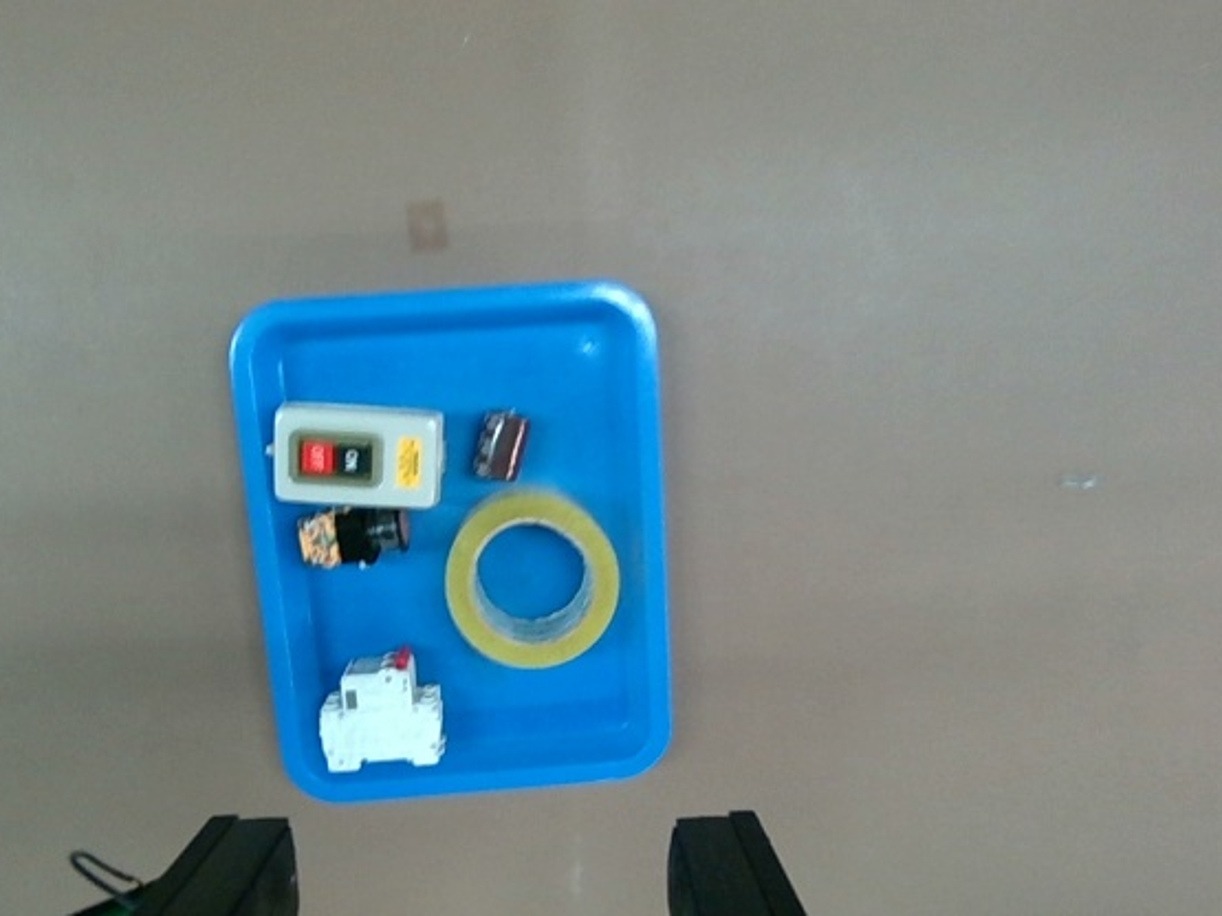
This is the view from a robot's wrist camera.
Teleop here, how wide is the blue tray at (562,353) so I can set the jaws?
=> 264 mm.
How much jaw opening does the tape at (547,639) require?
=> 108 mm.
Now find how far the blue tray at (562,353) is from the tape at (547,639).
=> 186 mm.
